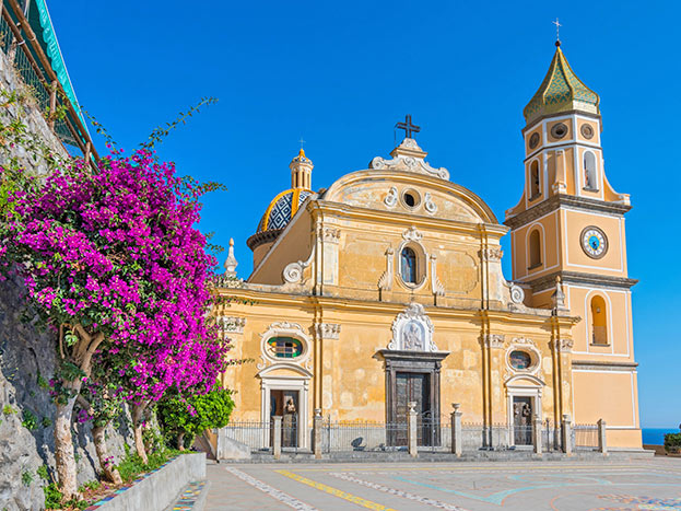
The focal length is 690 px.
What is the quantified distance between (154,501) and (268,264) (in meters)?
27.5

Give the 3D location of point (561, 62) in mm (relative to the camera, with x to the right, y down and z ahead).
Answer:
(11990, -10445, 37170)

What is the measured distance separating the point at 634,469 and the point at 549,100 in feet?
66.6

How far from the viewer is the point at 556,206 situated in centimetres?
3370

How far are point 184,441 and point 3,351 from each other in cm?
1239

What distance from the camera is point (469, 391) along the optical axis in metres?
28.3

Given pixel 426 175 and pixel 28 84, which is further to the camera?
pixel 426 175

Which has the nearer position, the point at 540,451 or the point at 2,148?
the point at 2,148

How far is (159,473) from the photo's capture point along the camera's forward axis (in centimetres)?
980

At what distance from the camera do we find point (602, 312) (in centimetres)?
3371

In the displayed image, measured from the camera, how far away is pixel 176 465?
11998 mm

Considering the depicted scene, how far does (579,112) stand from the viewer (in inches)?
1389

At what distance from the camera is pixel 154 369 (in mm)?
8602

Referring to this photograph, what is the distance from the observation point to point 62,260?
23.2 feet

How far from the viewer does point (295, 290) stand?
26656 millimetres

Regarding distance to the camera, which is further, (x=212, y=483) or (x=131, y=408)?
(x=212, y=483)

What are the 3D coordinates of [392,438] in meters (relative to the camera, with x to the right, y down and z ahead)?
(2.01, 6.99, 26.35)

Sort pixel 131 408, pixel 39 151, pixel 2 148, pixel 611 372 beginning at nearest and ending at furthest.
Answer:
pixel 2 148 < pixel 39 151 < pixel 131 408 < pixel 611 372

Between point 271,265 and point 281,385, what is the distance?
36.2 ft

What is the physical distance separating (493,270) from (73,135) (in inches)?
814

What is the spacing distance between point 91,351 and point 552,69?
1358 inches

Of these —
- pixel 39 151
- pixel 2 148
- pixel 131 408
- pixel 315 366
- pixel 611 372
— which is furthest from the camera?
pixel 611 372

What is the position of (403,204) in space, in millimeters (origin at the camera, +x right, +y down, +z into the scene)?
(2687, -2175, 29133)
